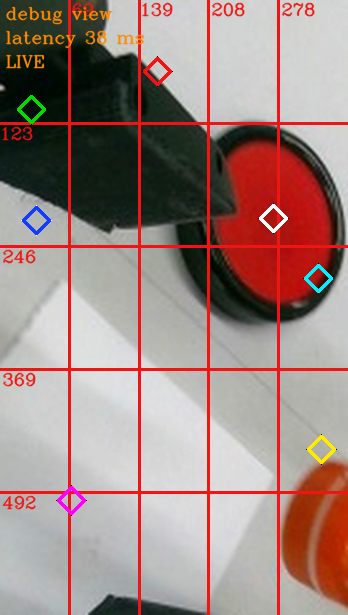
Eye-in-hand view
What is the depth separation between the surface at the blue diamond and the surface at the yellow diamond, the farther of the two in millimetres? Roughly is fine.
approx. 53 mm
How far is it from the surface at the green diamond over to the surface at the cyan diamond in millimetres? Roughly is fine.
approx. 148 mm
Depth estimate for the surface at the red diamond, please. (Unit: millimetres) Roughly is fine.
approx. 191 mm
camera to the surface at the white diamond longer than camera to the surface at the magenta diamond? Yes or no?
yes
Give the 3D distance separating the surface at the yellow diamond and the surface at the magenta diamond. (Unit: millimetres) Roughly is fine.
approx. 106 mm
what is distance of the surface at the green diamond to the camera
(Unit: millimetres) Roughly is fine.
approx. 77 mm
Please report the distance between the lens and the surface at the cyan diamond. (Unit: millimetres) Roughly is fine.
approx. 205 mm
